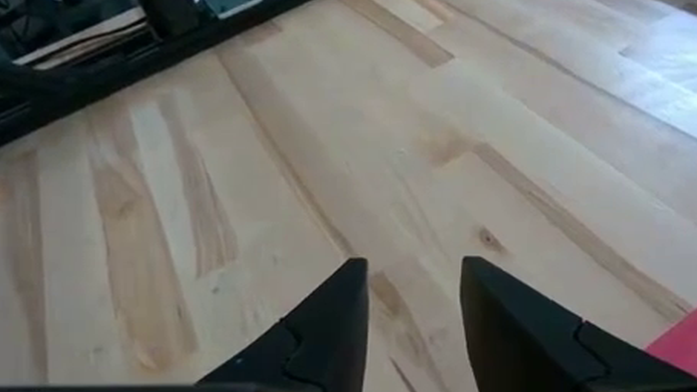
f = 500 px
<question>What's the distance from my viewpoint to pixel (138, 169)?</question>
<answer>roughly 41.4 centimetres</answer>
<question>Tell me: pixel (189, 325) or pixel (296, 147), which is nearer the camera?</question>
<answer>pixel (189, 325)</answer>
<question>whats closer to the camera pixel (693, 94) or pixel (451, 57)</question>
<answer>pixel (693, 94)</answer>
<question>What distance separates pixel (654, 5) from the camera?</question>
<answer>roughly 39.1 centimetres</answer>
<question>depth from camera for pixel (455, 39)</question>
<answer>roughly 42.8 centimetres</answer>
